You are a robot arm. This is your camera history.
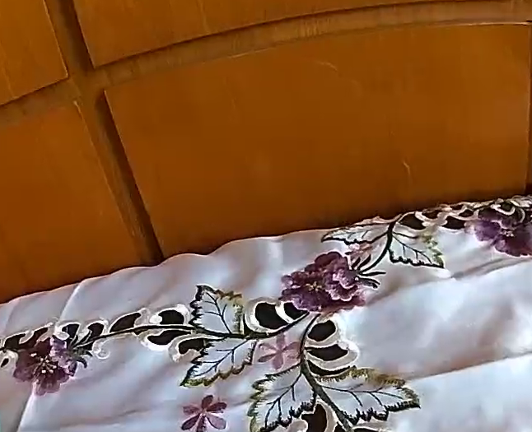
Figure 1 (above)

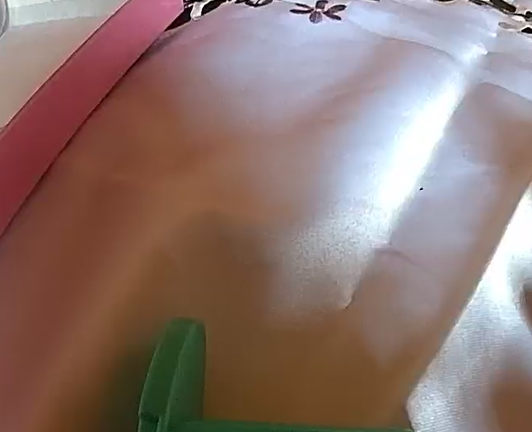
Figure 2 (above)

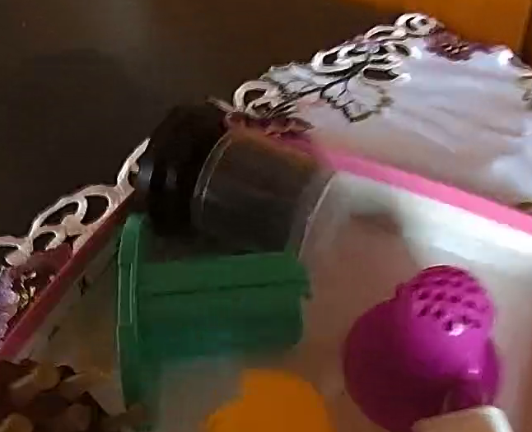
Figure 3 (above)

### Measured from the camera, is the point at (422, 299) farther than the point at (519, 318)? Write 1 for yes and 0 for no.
0

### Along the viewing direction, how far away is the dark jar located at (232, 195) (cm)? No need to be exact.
I'd estimate 18 centimeters.

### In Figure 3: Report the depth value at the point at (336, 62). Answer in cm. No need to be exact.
That's 32 centimeters.

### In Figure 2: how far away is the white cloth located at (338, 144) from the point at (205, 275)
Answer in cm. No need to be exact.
Around 7 centimeters, point to point.

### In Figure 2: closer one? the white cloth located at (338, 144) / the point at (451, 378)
The point at (451, 378) is nearer.

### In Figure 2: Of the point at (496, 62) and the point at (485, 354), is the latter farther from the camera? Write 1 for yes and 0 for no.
0

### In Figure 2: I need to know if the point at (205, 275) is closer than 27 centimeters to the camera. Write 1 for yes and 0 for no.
1

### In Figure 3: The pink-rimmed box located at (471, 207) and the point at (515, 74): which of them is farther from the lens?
The point at (515, 74), by depth.

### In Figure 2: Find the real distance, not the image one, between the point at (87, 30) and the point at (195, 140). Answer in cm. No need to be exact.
I get 13 centimeters.

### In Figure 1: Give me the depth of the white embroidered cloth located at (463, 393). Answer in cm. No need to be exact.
25 centimeters from the camera.

